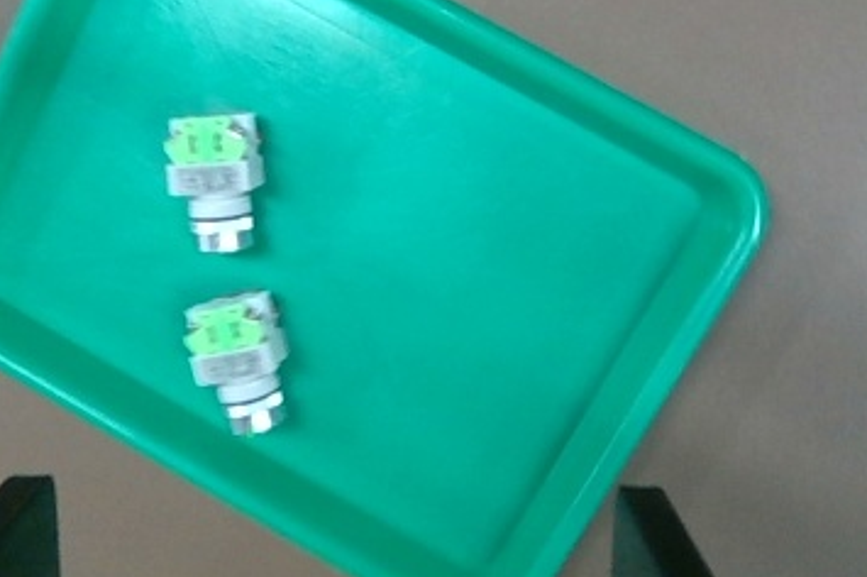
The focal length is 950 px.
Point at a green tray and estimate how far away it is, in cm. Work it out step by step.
Position in the image: (499, 250)
Endpoints: (190, 478), (452, 3)
Size in the image = √((452 - 190)² + (478 - 3)²) = 542 px
Actual size ≈ 25.0 cm
Depth = focal length × actual size / size in the image = 950 × 25.0 / 542 = 43.8 cm
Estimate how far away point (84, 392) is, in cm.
45.0
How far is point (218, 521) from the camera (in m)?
0.470
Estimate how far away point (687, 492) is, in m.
0.442
